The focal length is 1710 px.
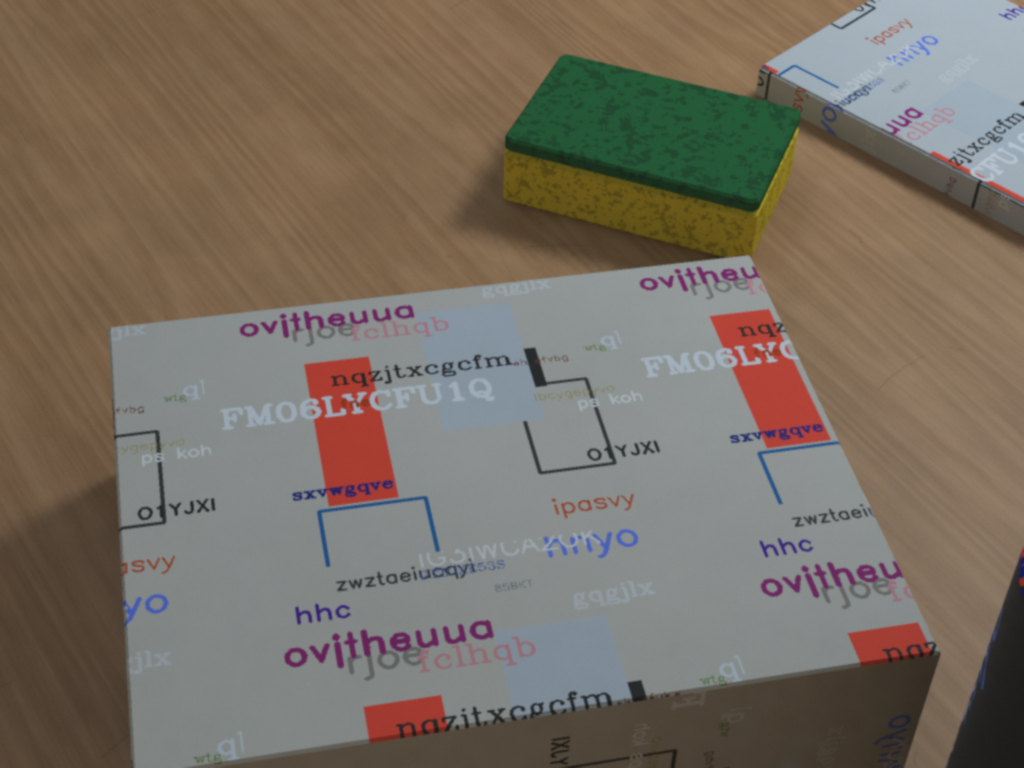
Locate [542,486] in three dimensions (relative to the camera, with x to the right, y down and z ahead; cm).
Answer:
(0.9, 2.9, 48.0)

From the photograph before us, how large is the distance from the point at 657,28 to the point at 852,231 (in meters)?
0.159

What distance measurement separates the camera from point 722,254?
65.0 cm

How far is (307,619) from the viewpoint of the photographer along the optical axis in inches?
17.46

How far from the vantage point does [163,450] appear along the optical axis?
48.6 cm

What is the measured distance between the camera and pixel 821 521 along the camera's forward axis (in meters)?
0.473

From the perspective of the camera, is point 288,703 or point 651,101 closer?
point 288,703

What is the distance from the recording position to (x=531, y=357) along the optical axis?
51.9cm

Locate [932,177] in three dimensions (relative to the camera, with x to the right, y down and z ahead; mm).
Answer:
(169, -83, 687)

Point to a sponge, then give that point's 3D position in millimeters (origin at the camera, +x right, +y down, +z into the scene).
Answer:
[651, 156], at (53, -86, 647)

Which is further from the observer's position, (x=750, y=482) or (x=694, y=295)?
(x=694, y=295)

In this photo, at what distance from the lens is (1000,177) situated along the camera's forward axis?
0.672m

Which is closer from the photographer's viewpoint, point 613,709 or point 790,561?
point 613,709

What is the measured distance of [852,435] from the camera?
23.04 inches

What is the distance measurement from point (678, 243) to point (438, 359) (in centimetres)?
16.9

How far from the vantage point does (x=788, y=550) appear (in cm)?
46.5

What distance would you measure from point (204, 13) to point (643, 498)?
39.4 centimetres

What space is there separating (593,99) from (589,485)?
0.783 feet
